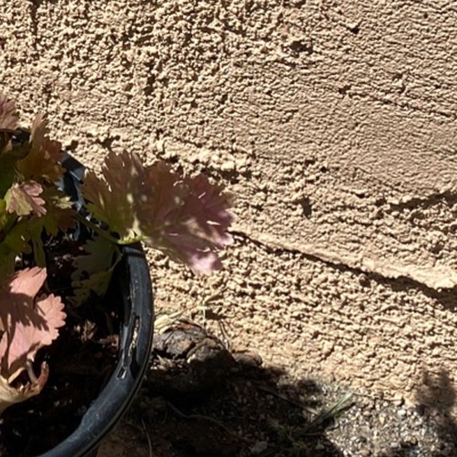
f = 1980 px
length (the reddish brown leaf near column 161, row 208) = 6.5 cm.
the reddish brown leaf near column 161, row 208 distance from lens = 81.6 cm.
